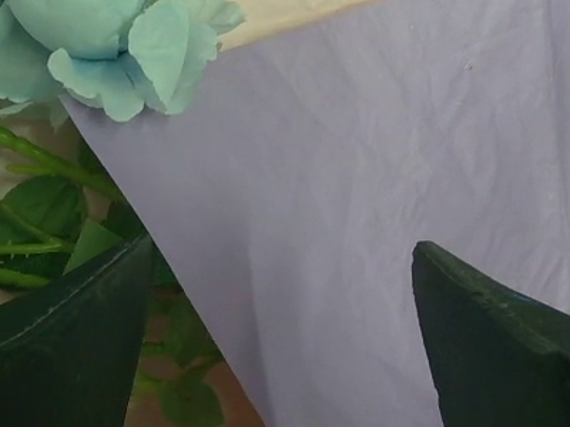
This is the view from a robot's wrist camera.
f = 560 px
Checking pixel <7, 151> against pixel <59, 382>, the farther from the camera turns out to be pixel <7, 151>.
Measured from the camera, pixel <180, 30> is 15 centimeters away.
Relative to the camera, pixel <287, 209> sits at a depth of 25 centimeters.
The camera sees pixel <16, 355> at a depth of 8 centimeters.
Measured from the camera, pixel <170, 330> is 21 centimeters away.
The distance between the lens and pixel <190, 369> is 21 centimeters.
